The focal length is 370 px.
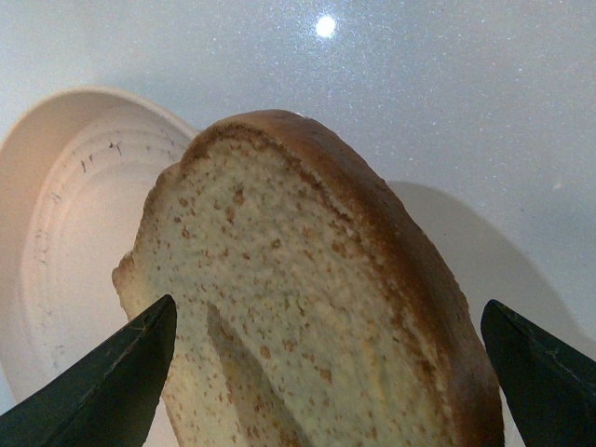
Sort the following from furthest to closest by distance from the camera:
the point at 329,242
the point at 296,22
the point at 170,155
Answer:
the point at 170,155, the point at 296,22, the point at 329,242

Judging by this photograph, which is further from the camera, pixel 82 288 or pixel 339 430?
pixel 82 288

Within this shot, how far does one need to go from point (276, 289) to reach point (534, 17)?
0.352 feet

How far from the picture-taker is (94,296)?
20.9 centimetres

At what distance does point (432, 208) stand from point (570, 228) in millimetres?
40

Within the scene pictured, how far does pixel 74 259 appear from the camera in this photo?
211 millimetres

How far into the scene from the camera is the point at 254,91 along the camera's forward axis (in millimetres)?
152

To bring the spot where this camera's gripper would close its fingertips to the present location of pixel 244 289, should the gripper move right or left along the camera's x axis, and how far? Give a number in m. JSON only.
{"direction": "left", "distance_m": 0.021}

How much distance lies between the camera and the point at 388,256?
62 mm

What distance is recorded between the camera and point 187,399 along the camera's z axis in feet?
0.440

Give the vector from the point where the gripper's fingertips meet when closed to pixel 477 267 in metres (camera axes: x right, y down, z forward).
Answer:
(0.052, -0.009, 0.022)

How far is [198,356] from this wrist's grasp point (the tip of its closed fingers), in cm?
4.9

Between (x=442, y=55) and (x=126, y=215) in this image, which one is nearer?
(x=442, y=55)

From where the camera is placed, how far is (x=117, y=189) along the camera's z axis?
0.610 ft

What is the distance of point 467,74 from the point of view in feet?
0.382

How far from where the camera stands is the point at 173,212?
0.360 ft

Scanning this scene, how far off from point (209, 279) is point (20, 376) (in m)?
0.202

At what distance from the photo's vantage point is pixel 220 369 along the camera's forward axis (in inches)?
4.39

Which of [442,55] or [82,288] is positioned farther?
[82,288]

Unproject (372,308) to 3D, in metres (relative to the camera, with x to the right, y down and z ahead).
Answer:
(0.013, 0.014, 0.065)

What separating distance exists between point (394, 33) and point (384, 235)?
0.092 m

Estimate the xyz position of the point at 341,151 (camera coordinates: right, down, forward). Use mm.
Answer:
(9, -16, 76)

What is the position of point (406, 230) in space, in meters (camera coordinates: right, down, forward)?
(0.020, 0.000, 0.068)

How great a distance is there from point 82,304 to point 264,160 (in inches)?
7.54

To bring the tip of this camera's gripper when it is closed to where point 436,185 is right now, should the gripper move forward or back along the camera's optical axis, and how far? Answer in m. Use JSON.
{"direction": "forward", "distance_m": 0.025}

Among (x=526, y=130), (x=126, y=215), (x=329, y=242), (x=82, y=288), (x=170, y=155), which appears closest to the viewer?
(x=329, y=242)

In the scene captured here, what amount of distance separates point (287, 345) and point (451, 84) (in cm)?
9.6
